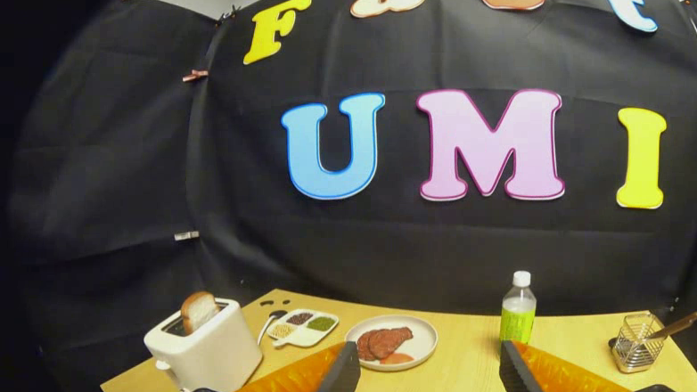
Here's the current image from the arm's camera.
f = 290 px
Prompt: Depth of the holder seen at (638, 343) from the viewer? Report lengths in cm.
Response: 24.3 cm

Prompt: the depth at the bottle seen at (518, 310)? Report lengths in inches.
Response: 15.1 in

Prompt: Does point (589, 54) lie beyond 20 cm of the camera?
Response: Yes

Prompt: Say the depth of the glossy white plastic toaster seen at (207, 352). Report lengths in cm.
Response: 37.3 cm

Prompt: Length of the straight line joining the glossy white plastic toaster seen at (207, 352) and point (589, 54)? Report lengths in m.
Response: 1.082 m

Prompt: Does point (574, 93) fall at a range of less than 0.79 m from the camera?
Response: Yes

